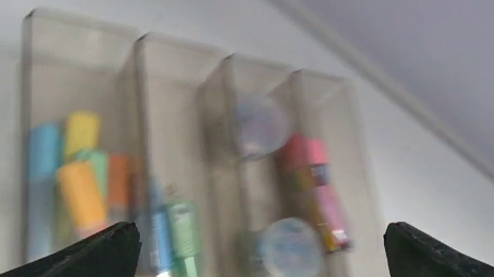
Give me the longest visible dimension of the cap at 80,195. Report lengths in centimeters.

4.5 cm.

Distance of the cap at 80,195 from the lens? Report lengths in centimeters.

28.1 cm.

